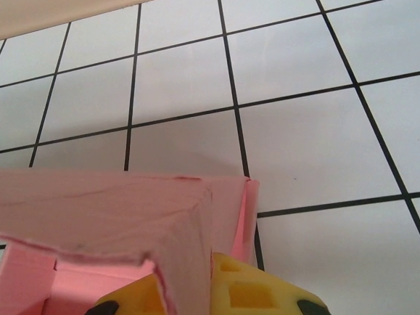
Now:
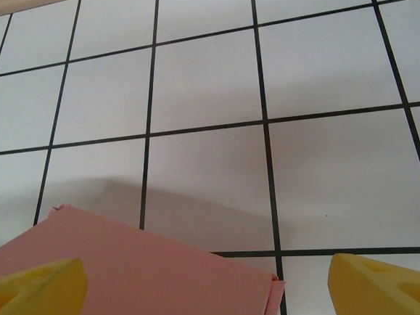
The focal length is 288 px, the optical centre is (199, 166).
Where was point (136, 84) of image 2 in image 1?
[119, 86]
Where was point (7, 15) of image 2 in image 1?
[1, 40]
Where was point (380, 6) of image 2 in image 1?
[328, 13]
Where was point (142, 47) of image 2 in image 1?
[125, 57]
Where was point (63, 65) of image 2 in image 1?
[52, 76]
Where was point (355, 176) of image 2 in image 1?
[318, 144]
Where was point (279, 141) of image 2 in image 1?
[249, 121]
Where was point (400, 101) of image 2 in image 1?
[350, 82]
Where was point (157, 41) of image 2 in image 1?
[138, 52]
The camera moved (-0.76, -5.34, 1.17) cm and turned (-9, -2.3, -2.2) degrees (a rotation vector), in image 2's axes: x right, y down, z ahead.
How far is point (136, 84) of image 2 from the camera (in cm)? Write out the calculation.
Same point in image 1: (119, 86)
Lens distortion: small
Without the rotation = (119, 86) rotated by (9, 2.3, 2.2) degrees = (131, 33)
Shift in y = 33 - 84 = -51 px
Pixels from centre = 33 - 166 = -133 px
Depth = (focal length · move down - pixels from centre · move ahead) / shift = (288 · (-5.34) - (-133) · 1.17) / (-51) = (-1537.92 - (-155.61)) / (-51) = -1382.31 / (-51) = 27.1 cm
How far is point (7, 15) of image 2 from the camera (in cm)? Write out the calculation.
Same point in image 1: (1, 40)
Lens distortion: small
Without the rotation = (1, 40) rotated by (9, 2.3, 2.2) degrees = (7, -22)
Shift in y = -22 - 15 = -37 px
Pixels from centre = -22 - 166 = -188 px
Depth = (focal length · move down - pixels from centre · move ahead) / shift = (288 · (-5.34) - (-188) · 1.17) / (-37) = (-1537.92 - (-219.96)) / (-37) = -1317.96 / (-37) = 35.6 cm
